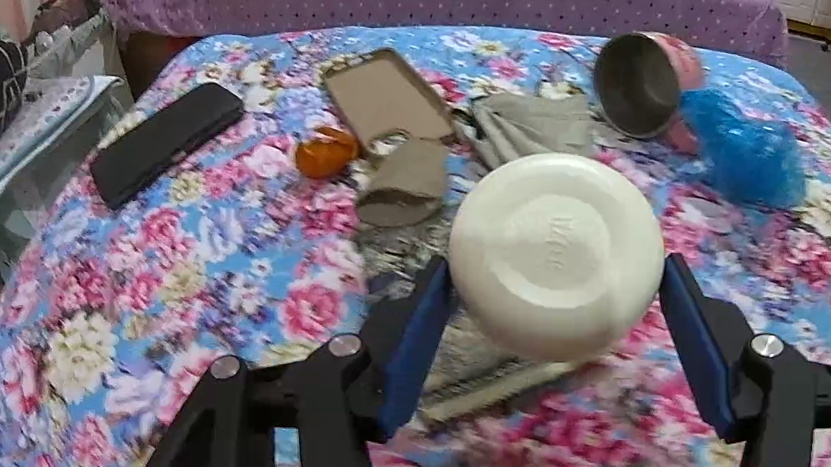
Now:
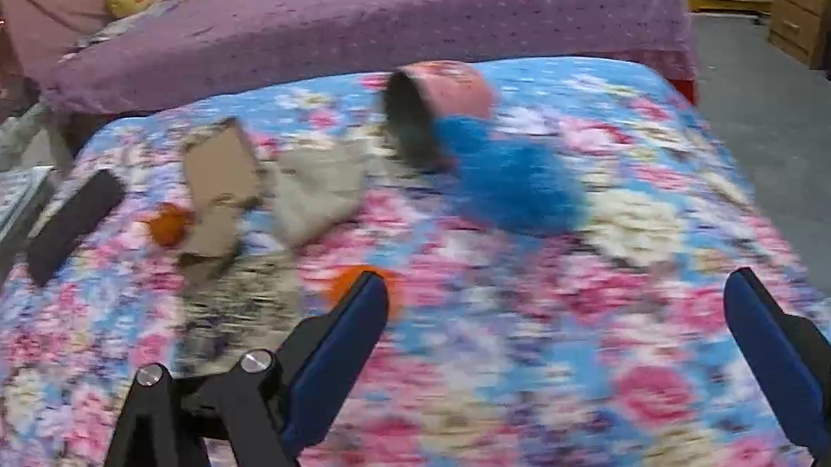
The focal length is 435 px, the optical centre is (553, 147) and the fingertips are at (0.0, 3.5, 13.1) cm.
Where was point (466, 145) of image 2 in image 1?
[724, 119]
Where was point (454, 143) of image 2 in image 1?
[709, 115]
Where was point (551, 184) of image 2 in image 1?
[794, 165]
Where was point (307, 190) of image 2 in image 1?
[533, 139]
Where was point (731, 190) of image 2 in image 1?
out of view
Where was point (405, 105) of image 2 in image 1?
[616, 70]
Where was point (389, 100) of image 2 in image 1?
[601, 62]
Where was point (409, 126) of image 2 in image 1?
[615, 91]
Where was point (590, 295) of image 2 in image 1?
[813, 265]
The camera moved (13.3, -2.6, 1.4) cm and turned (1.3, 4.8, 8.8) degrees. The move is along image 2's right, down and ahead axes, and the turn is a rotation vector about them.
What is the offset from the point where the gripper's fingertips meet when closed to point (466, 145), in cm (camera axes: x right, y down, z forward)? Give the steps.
Match in image 1: (724, 119)
Lens distortion: small
Without the rotation = (724, 119) rotated by (-1.3, -4.8, -8.8) degrees = (678, 107)
Parallax in x = 678 − 466 = 212 px
Pixels from centre = 678 − 553 = 125 px
Depth = (focal length × move right − pixels from centre × move ahead) / parallax = (435 × 13.3 − 125 × 1.4) / 212 = (5785.5 − 175) / 212 = 5610.5 / 212 = 26.5 cm
Right of the camera = (x − centre x) × depth / focal length = (466 − 553) × 26.5 / 435 = -5.3 cm
Down from the camera = (y − centre y) × depth / focal length = (145 − 147) × 26.5 / 435 = -0.1 cm
From the fingertips = (right, down, depth) − fingertips = (-5.3, -0.1, 26.5) − (0.0, 3.5, 13.1) = (-5.3, -3.6, 13.4) cm
Between the fingers? no
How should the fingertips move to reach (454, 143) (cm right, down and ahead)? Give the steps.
Match in image 1: (709, 115)
Lens distortion: small
Without the rotation = (709, 115) rotated by (-1.3, -4.8, -8.8) degrees = (663, 105)
Parallax in x = 663 − 454 = 209 px
Pixels from centre = 663 − 553 = 110 px
Depth = (focal length × move right − pixels from centre × move ahead) / parallax = (435 × 13.3 − 110 × 1.4) / 209 = (5785.5 − 154) / 209 = 5631.5 / 209 = 26.9 cm
Right of the camera = (x − centre x) × depth / focal length = (454 − 553) × 26.9 / 435 = -6.1 cm
Down from the camera = (y − centre y) × depth / focal length = (143 − 147) × 26.9 / 435 = -0.2 cm
From the fingertips = (right, down, depth) − fingertips = (-6.1, -0.2, 26.9) − (0.0, 3.5, 13.1) = (-6.1, -3.7, 13.8) cm
Between the fingers? no
